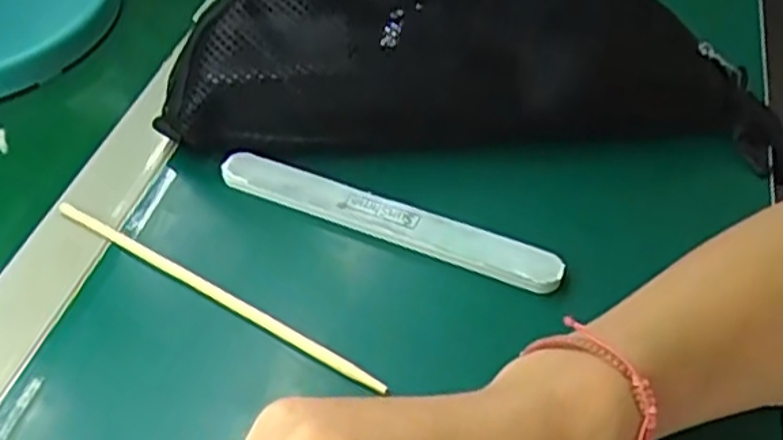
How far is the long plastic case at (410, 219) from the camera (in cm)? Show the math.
Edges: (221, 165), (562, 279)
Actual size: about 17.0 cm
Size in pixels = sqrt((562 - 221)^2 + (279 - 165)^2) = 360 px
Focal length: about 790 px
Distance = focal length * actual size / size in pixels = 790 * 17.0 / 360 = 37.3 cm
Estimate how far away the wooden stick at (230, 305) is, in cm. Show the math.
Edges: (60, 205), (388, 392)
Actual size: about 16.8 cm
Size in pixels = sqrt((388 - 60)^2 + (392 - 205)^2) = 378 px
Distance = focal length * actual size / size in pixels = 790 * 16.8 / 378 = 35.1 cm
